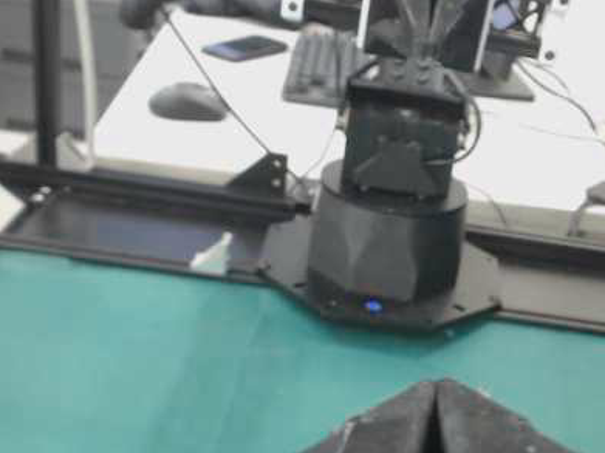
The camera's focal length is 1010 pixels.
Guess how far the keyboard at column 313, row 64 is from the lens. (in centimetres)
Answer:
137.9cm
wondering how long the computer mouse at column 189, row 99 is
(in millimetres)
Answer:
79mm
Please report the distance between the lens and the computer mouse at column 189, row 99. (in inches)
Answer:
43.9in
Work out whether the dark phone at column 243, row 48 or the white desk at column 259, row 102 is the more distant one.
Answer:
the dark phone
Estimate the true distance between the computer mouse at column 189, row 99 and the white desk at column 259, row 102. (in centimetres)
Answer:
11.2cm
